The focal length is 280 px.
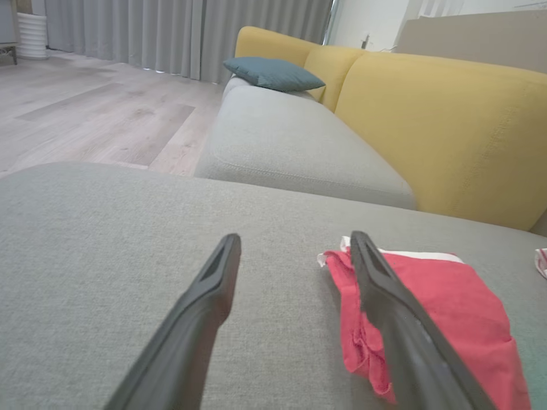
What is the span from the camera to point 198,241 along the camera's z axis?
296 mm

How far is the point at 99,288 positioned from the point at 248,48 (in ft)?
9.242

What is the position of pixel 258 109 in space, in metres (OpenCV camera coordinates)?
(-0.050, -0.331, 0.989)

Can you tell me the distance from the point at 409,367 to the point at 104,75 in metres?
3.221

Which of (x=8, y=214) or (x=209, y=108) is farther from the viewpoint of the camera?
(x=209, y=108)

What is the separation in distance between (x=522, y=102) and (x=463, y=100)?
13.5 centimetres

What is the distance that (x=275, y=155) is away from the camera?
661 mm

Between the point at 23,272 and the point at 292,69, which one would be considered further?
the point at 292,69

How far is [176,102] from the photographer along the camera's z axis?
2.314 metres

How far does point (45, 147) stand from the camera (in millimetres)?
1204

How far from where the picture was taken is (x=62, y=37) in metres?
3.171

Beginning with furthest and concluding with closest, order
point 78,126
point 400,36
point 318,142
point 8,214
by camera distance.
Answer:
point 400,36, point 78,126, point 318,142, point 8,214

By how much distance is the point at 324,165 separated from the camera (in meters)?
0.674

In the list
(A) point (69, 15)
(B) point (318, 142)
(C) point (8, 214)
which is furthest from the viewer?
(A) point (69, 15)

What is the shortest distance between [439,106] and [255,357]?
0.811 meters

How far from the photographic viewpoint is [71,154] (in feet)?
3.938

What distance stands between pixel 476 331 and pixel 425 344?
199 millimetres

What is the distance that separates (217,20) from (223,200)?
11.660 feet

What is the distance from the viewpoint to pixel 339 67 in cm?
162.2

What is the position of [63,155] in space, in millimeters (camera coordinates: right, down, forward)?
(-846, -199, 1169)

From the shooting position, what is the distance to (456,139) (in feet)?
2.152

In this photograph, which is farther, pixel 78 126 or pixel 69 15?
pixel 69 15

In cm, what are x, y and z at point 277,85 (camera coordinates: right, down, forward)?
(2.4, -67.2, 158.8)
